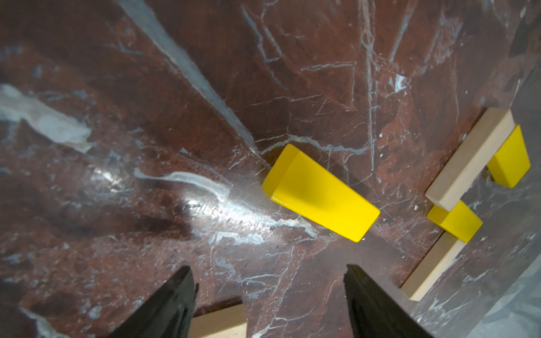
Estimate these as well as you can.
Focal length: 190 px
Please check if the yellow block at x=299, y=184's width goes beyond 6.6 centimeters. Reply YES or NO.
NO
